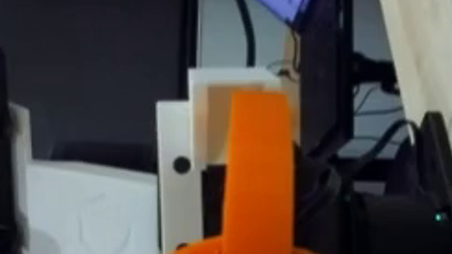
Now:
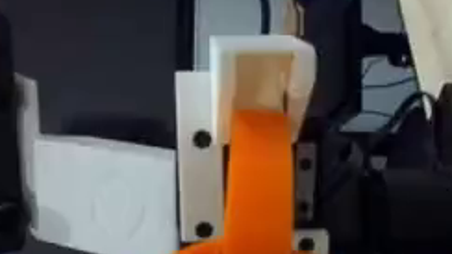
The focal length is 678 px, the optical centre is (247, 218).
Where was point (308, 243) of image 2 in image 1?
out of view
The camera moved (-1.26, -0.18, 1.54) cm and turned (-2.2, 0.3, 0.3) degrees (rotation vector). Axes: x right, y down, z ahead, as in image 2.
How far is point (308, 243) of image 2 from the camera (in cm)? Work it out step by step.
In image 1: out of view, so can't triangulate
Depth: about 31.6 cm
